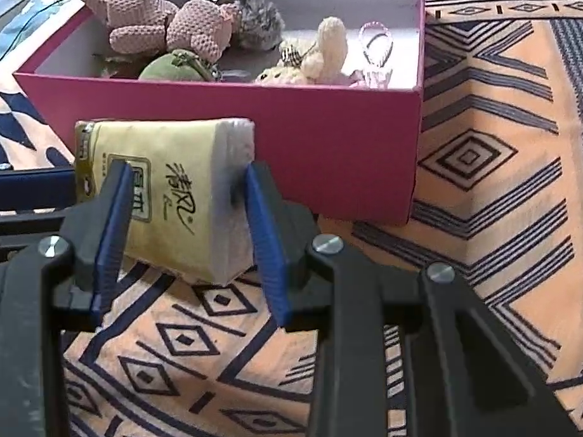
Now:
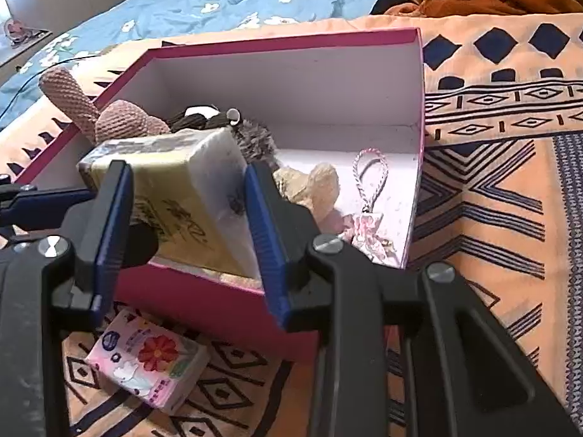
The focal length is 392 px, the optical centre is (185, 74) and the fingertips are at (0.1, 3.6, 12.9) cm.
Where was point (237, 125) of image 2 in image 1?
out of view
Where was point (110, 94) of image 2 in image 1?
out of view
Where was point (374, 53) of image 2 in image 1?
out of view
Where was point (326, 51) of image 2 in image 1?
out of view
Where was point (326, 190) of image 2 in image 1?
[335, 43]
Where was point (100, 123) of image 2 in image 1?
[112, 0]
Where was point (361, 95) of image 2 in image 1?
out of view
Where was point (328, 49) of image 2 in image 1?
out of view
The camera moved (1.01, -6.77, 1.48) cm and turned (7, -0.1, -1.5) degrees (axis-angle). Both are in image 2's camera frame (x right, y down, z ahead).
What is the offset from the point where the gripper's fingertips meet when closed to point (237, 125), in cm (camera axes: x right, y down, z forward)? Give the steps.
Same point in image 1: out of view, so can't triangulate
Depth by eye ≈ 32.7 cm
Right of the camera = (x − centre x) × depth / focal length = (237 − 185) × 32.7 / 392 = 4.3 cm
Down from the camera = (y − centre y) × depth / focal length = (125 − 74) × 32.7 / 392 = 4.3 cm
Offset = (right, down, depth) − fingertips = (4.3, 4.3, 32.7) − (0.1, 3.6, 12.9) = (4.2, 0.7, 19.8) cm
Between the fingers? no
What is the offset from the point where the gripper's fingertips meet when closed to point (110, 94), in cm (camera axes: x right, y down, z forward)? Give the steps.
Same point in image 1: out of view, so can't triangulate
Depth by eye ≈ 38.7 cm
Right of the camera ≈ -7.6 cm
Down from the camera ≈ 2.1 cm
Offset = (right, down, depth) − fingertips = (-7.6, 2.1, 38.7) − (0.1, 3.6, 12.9) = (-7.7, -1.5, 25.8) cm
Between the fingers? no
